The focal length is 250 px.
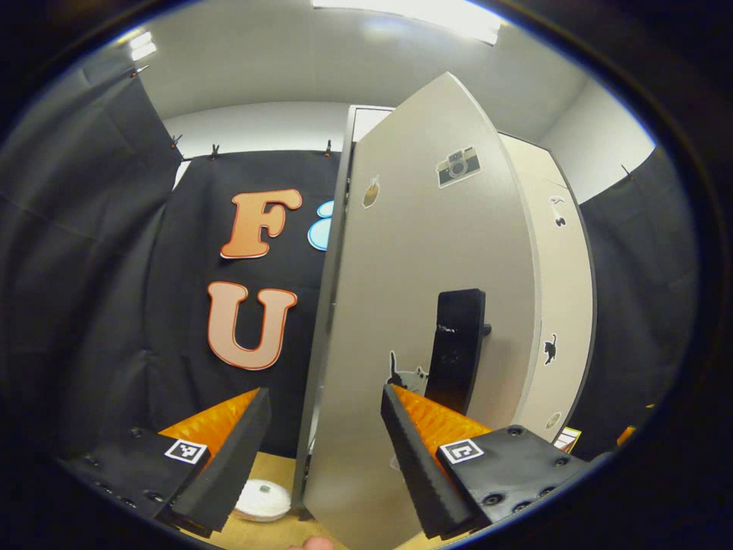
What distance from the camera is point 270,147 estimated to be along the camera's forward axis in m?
1.047

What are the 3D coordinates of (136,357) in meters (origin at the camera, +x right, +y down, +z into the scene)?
(-0.785, 0.332, 0.519)

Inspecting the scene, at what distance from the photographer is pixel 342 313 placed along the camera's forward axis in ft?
1.066

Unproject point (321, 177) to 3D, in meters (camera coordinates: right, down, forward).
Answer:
(-0.172, -0.463, 0.935)

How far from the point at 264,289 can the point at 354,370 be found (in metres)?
0.617

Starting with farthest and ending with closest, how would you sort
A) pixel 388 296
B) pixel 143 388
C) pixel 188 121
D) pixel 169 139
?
1. pixel 188 121
2. pixel 169 139
3. pixel 143 388
4. pixel 388 296

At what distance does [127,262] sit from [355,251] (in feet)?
2.618

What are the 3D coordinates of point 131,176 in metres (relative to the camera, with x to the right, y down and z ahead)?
(-0.776, -0.402, 0.473)

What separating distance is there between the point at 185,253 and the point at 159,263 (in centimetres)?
11.8

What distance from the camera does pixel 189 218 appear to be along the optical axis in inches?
30.82

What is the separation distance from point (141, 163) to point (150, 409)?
108.3cm

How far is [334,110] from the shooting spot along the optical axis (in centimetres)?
142.0

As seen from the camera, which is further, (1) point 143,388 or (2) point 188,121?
(2) point 188,121

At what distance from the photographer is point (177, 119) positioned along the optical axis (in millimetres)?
1243

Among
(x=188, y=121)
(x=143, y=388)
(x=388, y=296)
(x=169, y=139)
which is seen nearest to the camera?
(x=388, y=296)

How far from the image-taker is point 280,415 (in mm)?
708

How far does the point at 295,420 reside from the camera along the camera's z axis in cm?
70.6

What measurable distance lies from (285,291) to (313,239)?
0.235 m

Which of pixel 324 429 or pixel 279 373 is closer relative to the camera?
pixel 324 429

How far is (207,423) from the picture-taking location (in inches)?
3.01

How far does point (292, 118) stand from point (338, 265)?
5.358 ft

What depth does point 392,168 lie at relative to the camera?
0.314 metres

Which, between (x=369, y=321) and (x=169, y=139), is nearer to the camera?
(x=369, y=321)
